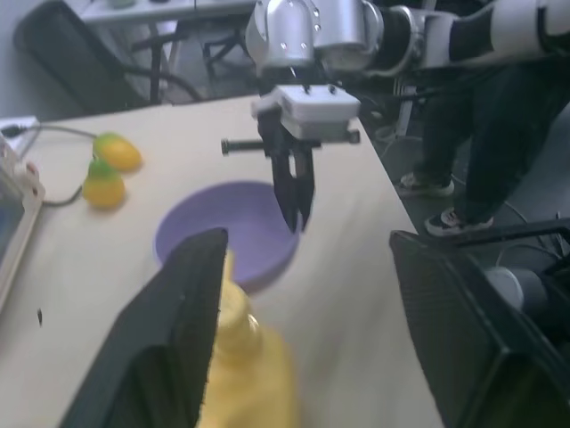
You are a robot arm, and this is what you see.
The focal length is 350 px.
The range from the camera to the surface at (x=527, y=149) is 90.5 centimeters.
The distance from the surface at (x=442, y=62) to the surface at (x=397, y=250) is 34.2 centimeters.
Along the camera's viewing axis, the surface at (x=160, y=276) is 7.3 centimeters out.
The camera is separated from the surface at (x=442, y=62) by 36.6 centimeters.
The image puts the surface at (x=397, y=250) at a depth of 10.0 centimeters.
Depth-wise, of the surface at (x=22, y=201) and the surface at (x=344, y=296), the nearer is the surface at (x=344, y=296).
